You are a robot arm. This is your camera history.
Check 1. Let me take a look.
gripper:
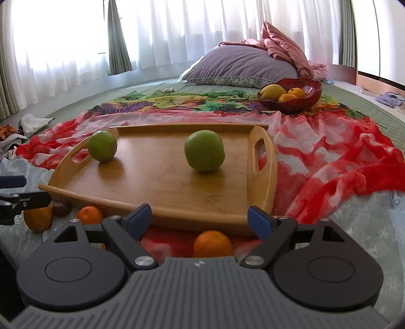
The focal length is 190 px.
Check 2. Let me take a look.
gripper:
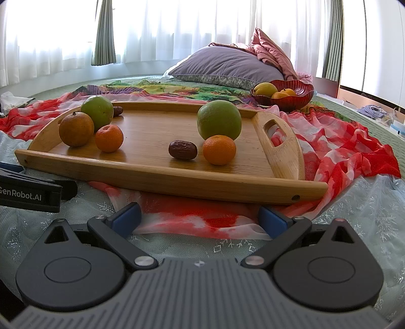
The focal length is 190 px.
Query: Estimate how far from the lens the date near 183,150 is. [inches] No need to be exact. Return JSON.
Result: {"answer_in": 8}
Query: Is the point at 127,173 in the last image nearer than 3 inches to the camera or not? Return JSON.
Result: {"answer": false}
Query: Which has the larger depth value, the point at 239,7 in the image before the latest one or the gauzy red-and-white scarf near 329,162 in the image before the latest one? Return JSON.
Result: {"answer": "point at 239,7 in the image before the latest one"}
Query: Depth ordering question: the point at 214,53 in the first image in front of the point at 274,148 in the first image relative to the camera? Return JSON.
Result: {"answer": false}
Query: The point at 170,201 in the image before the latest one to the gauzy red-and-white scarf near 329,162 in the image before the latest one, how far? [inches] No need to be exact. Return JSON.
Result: {"answer_in": 10}
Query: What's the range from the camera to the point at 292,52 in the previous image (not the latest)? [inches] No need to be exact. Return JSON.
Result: {"answer_in": 34}
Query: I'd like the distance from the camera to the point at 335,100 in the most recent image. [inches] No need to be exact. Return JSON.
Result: {"answer_in": 43}
